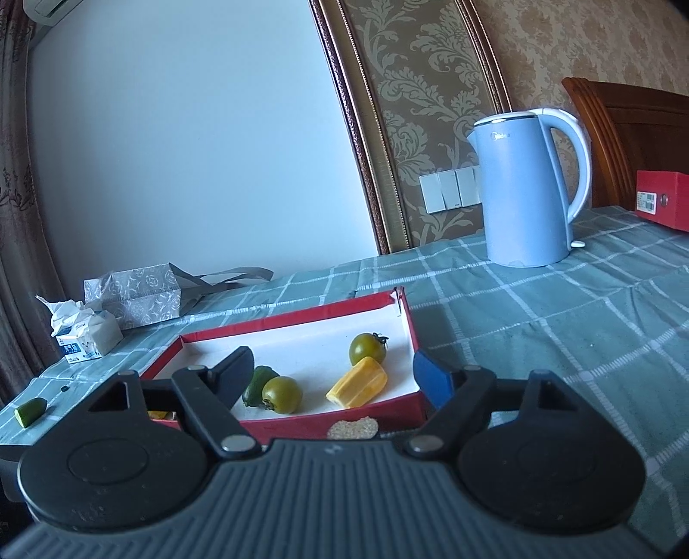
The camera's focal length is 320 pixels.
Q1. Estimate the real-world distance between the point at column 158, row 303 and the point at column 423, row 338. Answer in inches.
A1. 21.4 inches

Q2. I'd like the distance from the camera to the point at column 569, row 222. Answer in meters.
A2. 0.390 meters

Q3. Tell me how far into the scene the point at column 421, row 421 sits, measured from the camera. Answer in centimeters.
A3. 21.1 centimeters

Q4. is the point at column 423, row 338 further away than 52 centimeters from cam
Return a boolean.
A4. false

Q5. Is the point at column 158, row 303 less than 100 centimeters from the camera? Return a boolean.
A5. true

